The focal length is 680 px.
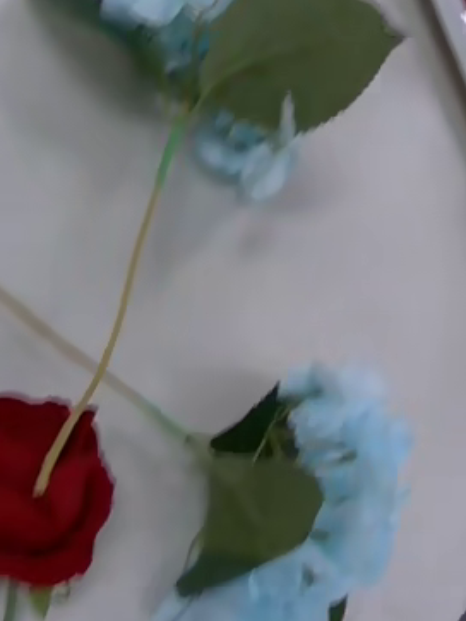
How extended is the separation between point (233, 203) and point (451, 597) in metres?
0.34

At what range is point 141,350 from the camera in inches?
14.87

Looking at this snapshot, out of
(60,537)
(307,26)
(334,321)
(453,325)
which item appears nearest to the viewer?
(60,537)

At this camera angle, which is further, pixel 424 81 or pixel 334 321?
pixel 424 81

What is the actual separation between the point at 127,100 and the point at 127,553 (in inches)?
10.15

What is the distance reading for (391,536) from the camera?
0.34 m

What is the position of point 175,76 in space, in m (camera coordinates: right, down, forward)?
(-0.034, -0.140, 0.403)

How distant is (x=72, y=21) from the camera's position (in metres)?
0.39

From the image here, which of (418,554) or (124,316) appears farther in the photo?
(418,554)

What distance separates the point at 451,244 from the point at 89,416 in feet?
1.31

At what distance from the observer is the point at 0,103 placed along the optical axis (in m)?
0.35

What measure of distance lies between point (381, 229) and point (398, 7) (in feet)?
0.73

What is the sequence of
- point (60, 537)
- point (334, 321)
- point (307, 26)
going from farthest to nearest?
point (334, 321), point (307, 26), point (60, 537)

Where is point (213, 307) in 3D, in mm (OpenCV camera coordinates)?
(-12, -2, 414)

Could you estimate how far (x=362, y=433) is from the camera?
0.36 meters

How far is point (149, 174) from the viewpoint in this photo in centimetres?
40.2

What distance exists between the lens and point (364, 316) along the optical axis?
1.643ft

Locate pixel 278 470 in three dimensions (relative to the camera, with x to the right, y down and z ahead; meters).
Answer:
(0.021, 0.074, 0.310)

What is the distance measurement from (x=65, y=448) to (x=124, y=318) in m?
0.10

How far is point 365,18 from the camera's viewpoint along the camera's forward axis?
1.135ft

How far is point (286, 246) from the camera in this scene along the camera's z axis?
0.46 meters

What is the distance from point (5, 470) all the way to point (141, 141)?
220 mm

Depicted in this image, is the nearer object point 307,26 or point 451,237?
point 307,26
